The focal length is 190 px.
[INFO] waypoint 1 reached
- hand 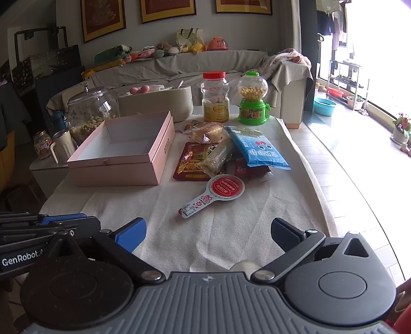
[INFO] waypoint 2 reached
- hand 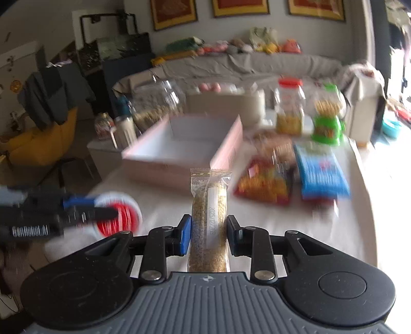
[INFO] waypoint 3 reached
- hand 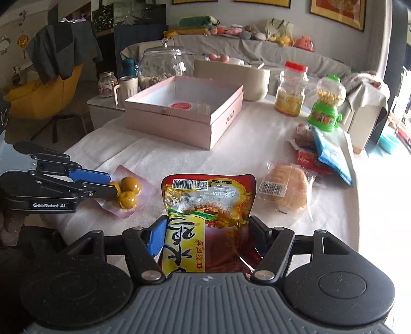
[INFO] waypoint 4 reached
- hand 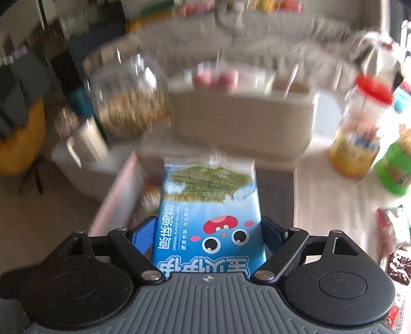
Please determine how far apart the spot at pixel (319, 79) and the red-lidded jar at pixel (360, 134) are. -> approximately 113.5cm
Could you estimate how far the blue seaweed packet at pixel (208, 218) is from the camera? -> approximately 12.5cm
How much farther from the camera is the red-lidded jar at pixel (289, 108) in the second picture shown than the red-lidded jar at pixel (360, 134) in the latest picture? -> 23.6cm
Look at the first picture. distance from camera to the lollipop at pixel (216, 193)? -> approximately 29.5cm
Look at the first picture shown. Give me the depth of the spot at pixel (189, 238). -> approximately 24.8cm
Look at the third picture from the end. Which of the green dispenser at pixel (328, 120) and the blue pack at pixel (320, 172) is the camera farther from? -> the green dispenser
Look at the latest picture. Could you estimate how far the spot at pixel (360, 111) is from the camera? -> approximately 18.4cm
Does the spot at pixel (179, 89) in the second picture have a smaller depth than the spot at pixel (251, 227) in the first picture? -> no
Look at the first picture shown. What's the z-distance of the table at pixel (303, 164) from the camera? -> approximately 33.7cm
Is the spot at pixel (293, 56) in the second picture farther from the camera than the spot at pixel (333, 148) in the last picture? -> yes
